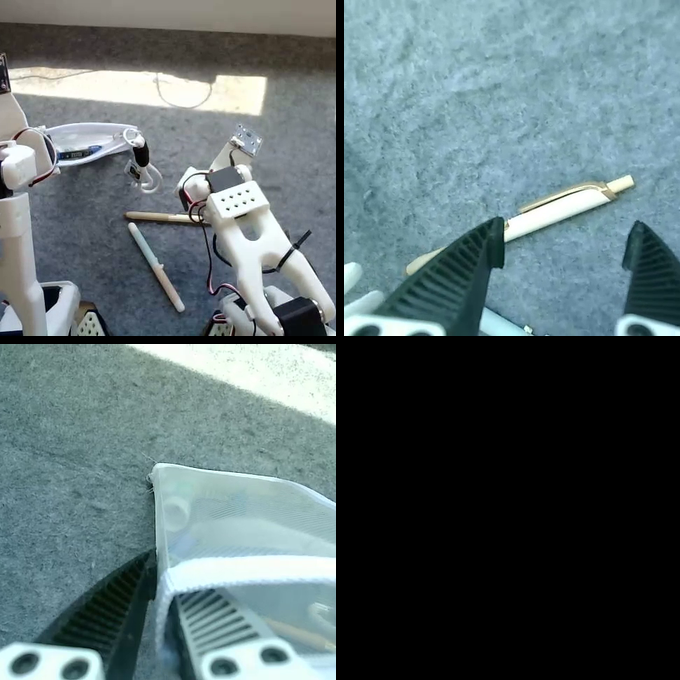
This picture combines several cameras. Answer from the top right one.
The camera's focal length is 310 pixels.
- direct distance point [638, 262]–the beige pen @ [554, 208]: 6.3 centimeters.
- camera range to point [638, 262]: 9.9 centimeters.
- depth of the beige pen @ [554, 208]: 15.8 centimeters.
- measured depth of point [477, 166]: 17.0 centimeters.
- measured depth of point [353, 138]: 18.7 centimeters.
